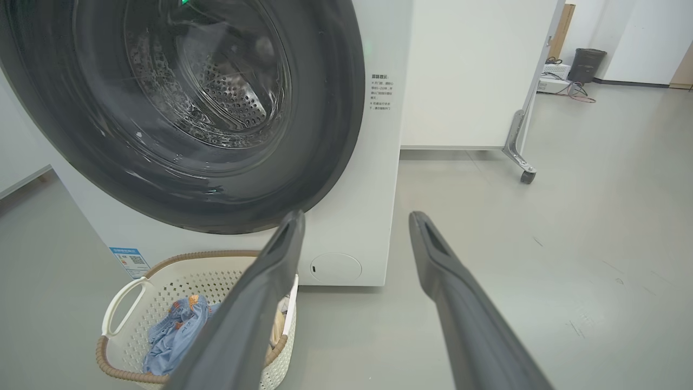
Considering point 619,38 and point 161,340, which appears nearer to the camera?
point 161,340

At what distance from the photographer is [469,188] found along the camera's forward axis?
957mm

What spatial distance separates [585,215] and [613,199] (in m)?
0.20

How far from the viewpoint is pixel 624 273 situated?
2.076ft

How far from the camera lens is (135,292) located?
0.62m

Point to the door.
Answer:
[179, 108]

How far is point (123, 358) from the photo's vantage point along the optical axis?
0.39m

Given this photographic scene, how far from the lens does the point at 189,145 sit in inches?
16.58

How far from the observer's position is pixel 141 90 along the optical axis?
393 mm

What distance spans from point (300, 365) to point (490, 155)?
113.2cm

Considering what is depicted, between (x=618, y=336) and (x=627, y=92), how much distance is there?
2.88m

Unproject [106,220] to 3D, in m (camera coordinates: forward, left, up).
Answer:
(0.474, 0.442, -0.011)

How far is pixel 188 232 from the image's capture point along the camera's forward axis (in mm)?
485

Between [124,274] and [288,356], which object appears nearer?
[288,356]

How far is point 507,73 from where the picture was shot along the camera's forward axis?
35.49 inches

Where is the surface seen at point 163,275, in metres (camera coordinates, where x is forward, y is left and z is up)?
(0.490, 0.344, -0.114)

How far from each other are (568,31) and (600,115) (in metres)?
1.40

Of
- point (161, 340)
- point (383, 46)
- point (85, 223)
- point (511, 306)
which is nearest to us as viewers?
point (383, 46)
